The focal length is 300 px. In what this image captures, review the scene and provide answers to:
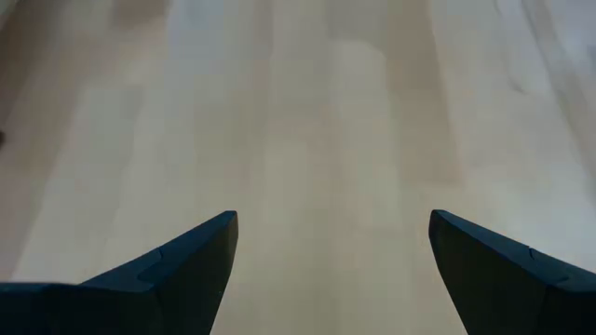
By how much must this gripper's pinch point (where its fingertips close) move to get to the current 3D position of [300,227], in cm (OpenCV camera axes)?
(-1.0, 1.7, 8.3)

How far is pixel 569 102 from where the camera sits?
24.3cm

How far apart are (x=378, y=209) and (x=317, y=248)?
0.049 metres

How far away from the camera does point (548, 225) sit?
202mm

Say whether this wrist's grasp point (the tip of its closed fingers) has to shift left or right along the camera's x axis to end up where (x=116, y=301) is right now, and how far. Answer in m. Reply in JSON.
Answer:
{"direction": "left", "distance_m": 0.040}

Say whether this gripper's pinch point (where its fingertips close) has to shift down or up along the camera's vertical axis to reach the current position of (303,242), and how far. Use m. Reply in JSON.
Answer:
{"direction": "down", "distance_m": 0.026}

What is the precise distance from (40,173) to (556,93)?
1.281 feet

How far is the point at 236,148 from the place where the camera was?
211 mm

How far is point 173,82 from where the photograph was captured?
229 mm

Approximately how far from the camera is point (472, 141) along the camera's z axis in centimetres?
22.4

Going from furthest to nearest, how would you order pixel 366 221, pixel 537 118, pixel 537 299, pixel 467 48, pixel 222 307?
pixel 467 48
pixel 537 118
pixel 366 221
pixel 222 307
pixel 537 299

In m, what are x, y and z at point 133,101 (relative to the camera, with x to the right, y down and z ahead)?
(-0.123, -0.051, 0.221)

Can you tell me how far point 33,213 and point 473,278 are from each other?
0.238 m

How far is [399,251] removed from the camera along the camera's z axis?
0.624 ft

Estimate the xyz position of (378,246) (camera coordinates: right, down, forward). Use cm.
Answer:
(4.9, 4.8, 19.1)

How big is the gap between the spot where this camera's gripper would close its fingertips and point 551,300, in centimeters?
6.5

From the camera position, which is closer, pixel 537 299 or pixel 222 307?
pixel 537 299

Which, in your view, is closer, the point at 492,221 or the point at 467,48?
the point at 492,221

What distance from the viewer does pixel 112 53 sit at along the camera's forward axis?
0.774ft

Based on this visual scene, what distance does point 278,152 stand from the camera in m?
0.212

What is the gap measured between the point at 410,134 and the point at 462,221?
141mm

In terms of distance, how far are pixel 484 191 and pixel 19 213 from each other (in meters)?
0.305

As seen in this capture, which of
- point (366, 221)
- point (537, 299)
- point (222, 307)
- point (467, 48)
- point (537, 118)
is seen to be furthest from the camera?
point (467, 48)

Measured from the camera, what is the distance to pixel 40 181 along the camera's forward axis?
19.4cm

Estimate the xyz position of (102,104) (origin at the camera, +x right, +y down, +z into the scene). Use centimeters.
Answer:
(-14.4, -4.8, 21.8)

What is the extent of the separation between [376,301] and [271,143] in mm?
123

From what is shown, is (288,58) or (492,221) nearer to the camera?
(492,221)
